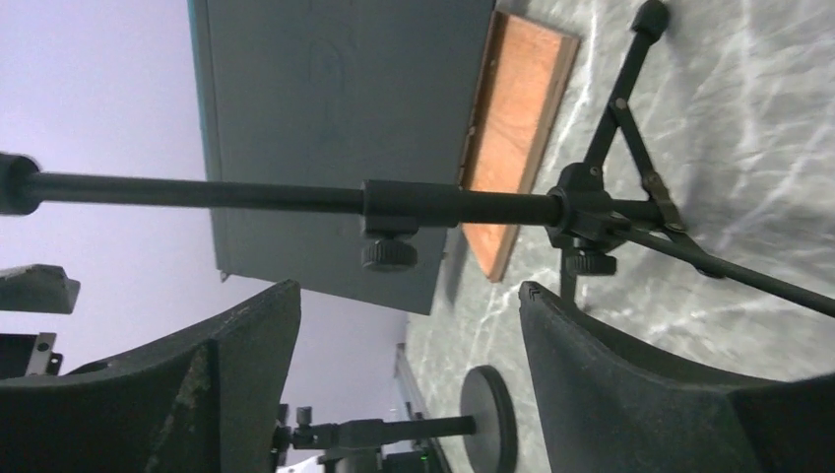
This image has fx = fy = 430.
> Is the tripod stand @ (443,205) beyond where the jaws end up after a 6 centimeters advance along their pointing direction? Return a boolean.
false
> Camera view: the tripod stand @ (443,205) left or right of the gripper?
The tripod stand @ (443,205)? right.
